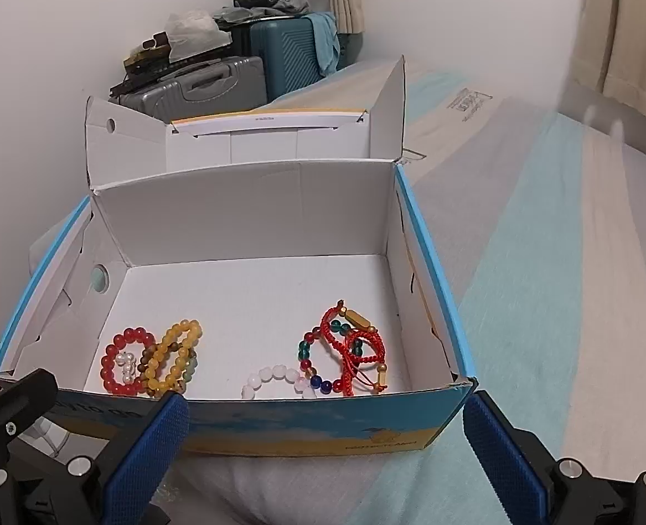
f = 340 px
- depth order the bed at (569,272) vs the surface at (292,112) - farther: surface at (292,112)
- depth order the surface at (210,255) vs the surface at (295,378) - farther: surface at (210,255)
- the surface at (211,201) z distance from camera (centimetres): 34.1
